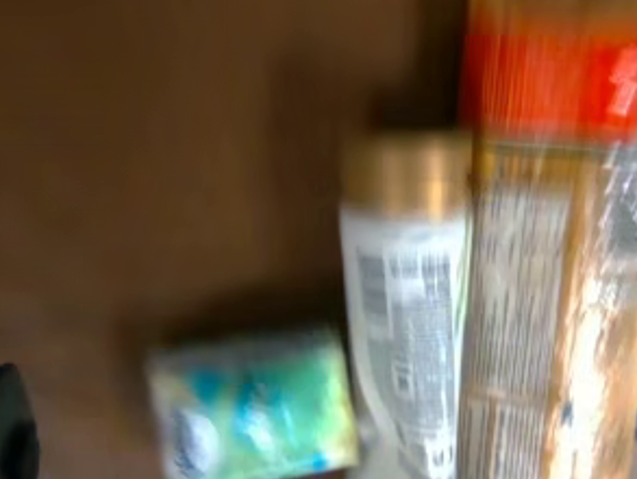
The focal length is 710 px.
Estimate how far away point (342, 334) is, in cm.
29.8
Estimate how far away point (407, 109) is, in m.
0.286
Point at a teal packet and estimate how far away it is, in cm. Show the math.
Position in the image: (248, 395)
Opposite edges: (159, 430), (348, 398)
Apparent size = sqrt((348 - 159)^2 + (430 - 398)^2) = 192 px
Actual size: about 7.4 cm
Depth = focal length * actual size / apparent size = 710 * 7.4 / 192 = 27.4 cm
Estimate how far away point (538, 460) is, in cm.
26.9
